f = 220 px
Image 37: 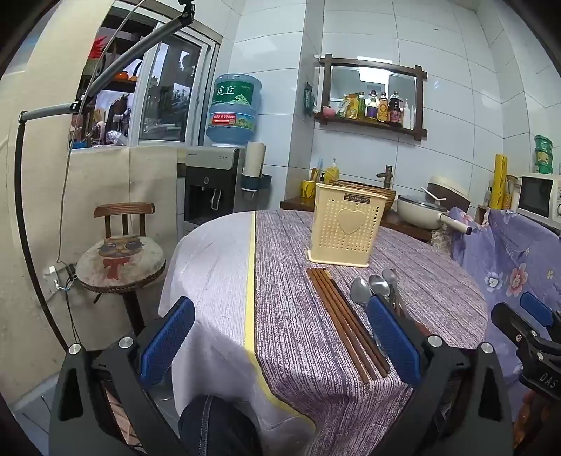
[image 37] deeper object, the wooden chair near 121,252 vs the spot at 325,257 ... wooden chair near 121,252
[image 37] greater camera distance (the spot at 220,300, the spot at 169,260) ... spot at 169,260
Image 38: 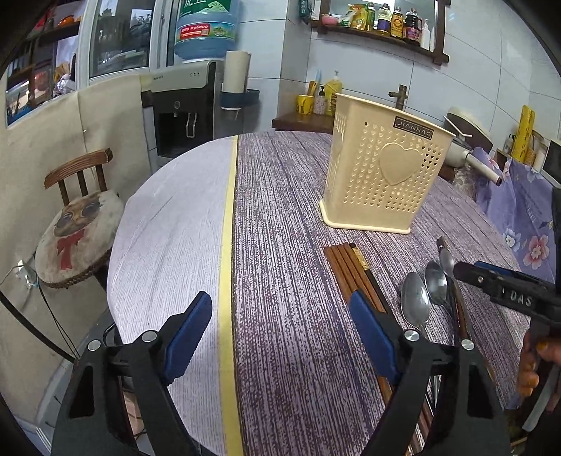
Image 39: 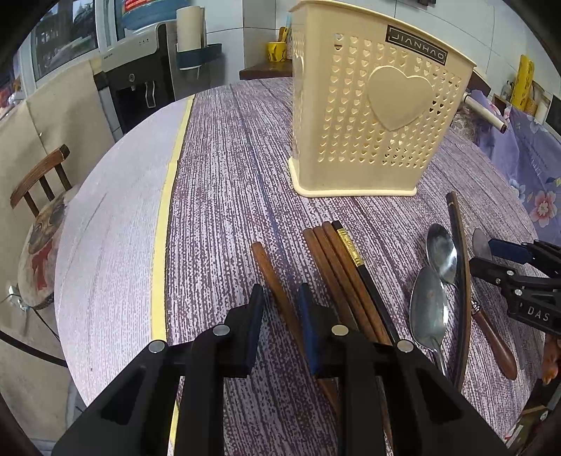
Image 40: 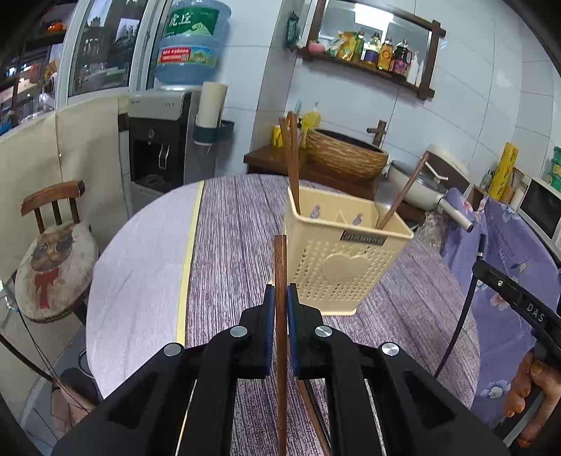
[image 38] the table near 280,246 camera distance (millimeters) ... 224
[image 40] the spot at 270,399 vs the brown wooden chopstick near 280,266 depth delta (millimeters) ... 60
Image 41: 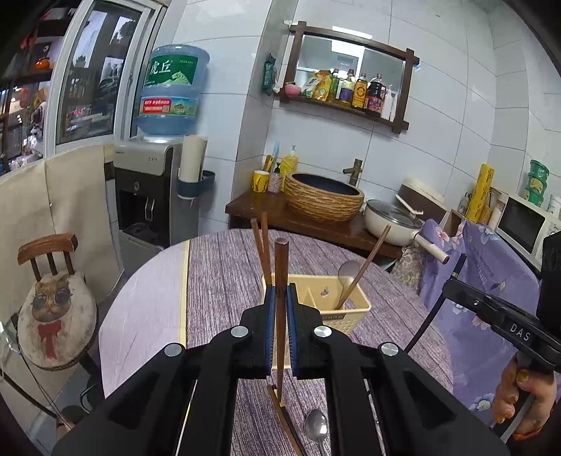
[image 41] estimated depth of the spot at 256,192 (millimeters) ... 1090
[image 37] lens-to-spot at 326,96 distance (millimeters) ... 1228
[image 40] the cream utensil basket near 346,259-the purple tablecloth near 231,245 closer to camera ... cream utensil basket
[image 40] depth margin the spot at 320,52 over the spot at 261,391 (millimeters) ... 593
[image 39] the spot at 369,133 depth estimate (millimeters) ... 133
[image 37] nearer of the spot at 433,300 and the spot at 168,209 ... spot at 433,300
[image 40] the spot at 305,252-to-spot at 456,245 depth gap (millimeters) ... 433
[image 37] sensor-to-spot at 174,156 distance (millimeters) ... 953
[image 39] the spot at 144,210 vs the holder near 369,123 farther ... spot at 144,210
